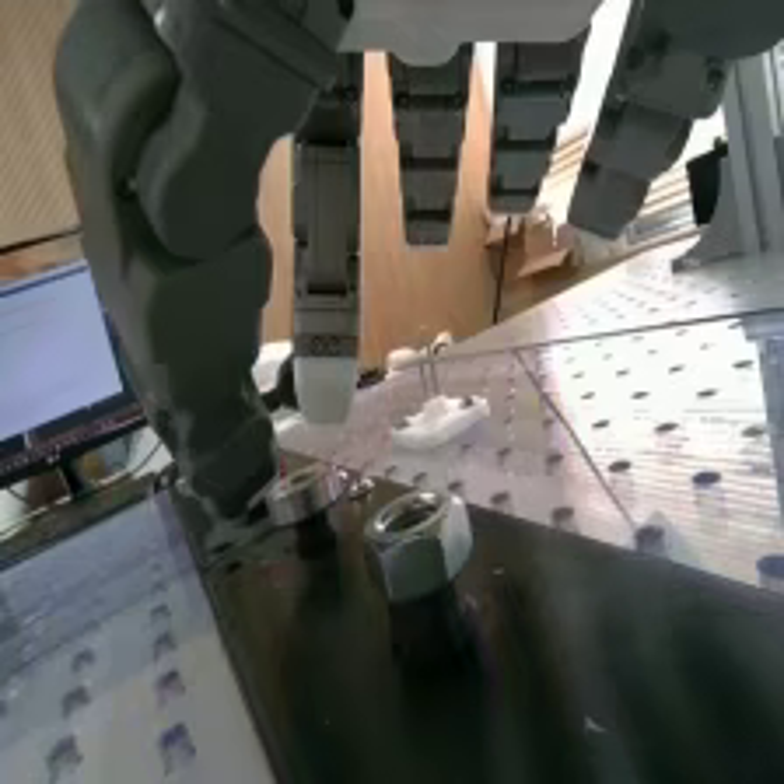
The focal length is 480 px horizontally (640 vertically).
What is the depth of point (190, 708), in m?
0.112
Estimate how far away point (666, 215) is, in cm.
252.7
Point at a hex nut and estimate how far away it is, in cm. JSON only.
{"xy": [418, 544], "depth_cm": 8.3}
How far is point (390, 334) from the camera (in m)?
2.912
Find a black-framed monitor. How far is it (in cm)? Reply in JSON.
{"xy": [68, 393], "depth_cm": 88.0}
